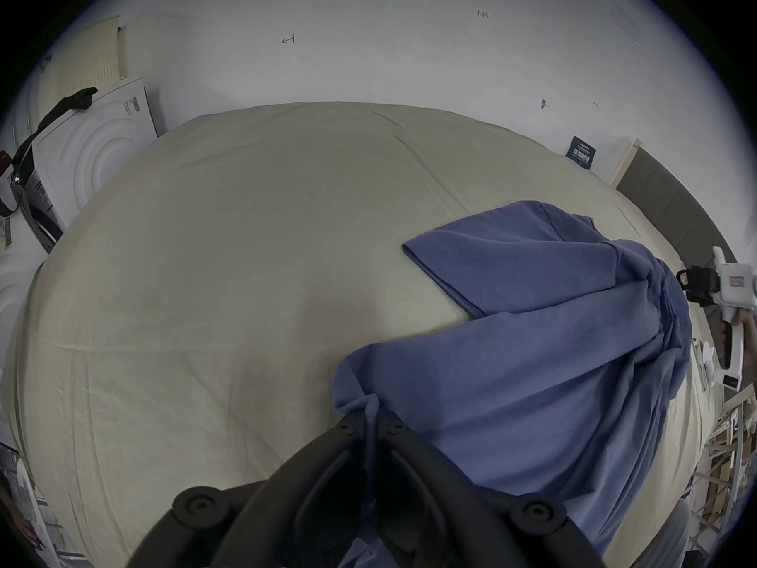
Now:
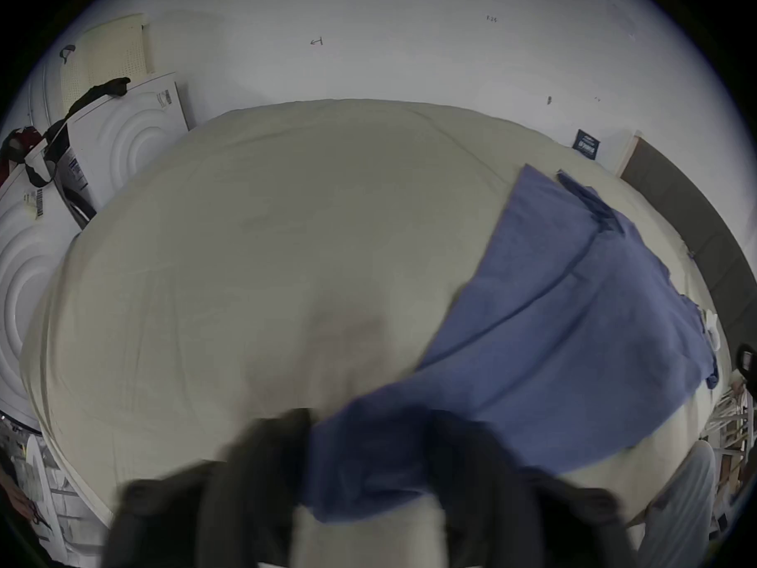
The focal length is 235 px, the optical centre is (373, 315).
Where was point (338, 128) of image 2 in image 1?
[275, 146]
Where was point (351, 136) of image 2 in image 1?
[282, 158]
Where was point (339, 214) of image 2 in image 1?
[213, 304]
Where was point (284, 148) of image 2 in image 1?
[205, 182]
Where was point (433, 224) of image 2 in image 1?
[321, 322]
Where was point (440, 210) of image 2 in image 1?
[341, 290]
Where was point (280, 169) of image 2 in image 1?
[187, 219]
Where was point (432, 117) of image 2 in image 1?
[400, 123]
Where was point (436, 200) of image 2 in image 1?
[342, 270]
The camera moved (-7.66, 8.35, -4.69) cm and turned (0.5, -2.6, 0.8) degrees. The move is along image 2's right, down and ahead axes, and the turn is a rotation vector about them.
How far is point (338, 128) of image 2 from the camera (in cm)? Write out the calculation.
Same point in image 1: (275, 146)
Lens distortion: too large to triangulate
Depth by eye ≈ 33.0 cm
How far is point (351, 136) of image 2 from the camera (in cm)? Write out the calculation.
Same point in image 1: (282, 158)
Lens distortion: too large to triangulate
Depth by eye ≈ 30.4 cm
